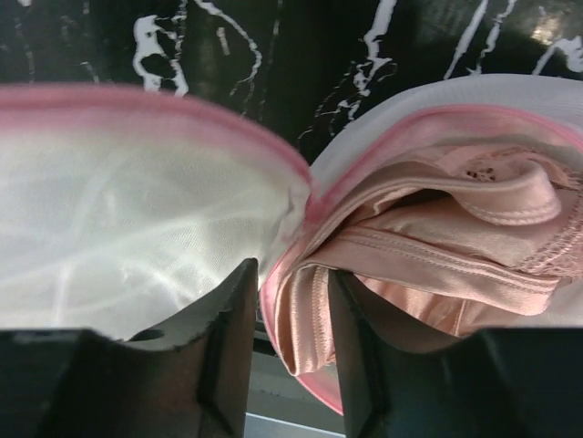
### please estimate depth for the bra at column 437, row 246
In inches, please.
5.0 inches

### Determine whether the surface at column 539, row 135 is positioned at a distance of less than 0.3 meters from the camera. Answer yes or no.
yes

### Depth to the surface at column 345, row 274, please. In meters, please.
0.124 meters

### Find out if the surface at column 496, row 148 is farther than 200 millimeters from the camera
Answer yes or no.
no

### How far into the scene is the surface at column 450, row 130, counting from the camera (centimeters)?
13.5 centimeters

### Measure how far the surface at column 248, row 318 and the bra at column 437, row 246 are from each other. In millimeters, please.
71 millimeters

